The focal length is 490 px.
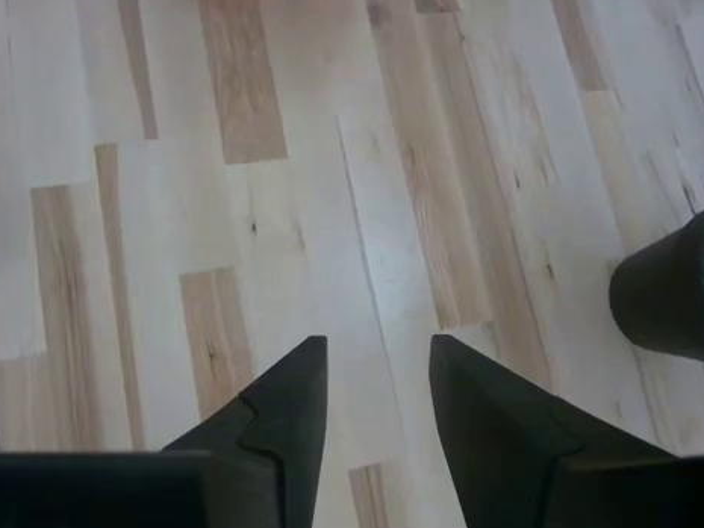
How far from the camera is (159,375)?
1.041 feet

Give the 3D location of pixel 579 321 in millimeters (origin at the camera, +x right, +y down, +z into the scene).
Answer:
(180, 46, 394)

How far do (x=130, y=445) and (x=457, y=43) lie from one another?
0.40m

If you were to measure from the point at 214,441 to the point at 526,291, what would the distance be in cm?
36.3

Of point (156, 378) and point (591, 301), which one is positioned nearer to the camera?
point (156, 378)

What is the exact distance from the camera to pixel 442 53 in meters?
0.41

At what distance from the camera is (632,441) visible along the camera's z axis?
6.4 centimetres

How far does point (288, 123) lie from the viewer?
1.221ft

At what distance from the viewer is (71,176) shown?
32.9 centimetres

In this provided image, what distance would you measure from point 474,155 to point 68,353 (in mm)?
331

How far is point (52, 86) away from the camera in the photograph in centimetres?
33.8

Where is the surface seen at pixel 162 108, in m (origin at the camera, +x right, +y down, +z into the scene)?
(-0.138, -0.113, 0.353)

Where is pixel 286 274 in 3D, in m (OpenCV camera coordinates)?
(-0.047, 0.008, 0.349)

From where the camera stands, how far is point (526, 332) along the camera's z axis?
1.255 feet

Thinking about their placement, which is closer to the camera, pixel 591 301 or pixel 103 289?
pixel 103 289

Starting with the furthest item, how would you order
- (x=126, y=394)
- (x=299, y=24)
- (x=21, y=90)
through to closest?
(x=299, y=24)
(x=21, y=90)
(x=126, y=394)

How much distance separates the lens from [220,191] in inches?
13.79

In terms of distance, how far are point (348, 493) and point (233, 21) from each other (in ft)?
1.18

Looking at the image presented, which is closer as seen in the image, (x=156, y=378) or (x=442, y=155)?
(x=156, y=378)

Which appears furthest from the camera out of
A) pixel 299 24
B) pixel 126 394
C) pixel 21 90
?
pixel 299 24

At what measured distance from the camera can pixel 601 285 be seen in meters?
0.41

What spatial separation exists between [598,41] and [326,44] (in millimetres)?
254

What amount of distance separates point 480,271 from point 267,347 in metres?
0.17
